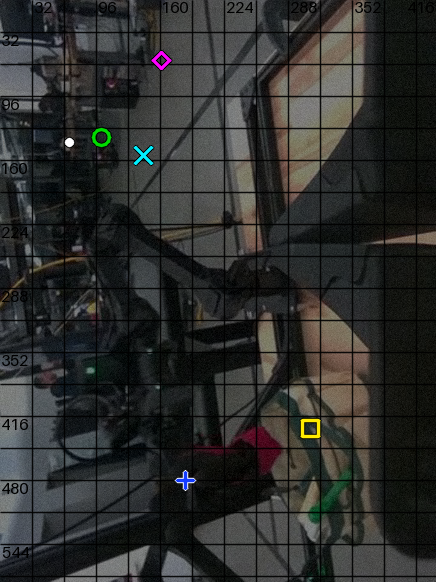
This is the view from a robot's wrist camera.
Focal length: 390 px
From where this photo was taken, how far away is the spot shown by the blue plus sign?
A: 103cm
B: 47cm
B: 47cm
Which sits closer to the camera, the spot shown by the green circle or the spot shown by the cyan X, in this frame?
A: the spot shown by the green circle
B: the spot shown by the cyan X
B: the spot shown by the cyan X
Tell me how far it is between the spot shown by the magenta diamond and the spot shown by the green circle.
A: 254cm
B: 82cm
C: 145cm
A: 254cm
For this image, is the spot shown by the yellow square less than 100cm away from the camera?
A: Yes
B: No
A: Yes
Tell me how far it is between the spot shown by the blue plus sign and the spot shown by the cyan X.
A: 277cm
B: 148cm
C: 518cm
C: 518cm
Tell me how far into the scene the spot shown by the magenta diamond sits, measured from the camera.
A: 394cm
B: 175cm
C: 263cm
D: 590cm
A: 394cm
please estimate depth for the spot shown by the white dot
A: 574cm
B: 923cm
A: 574cm
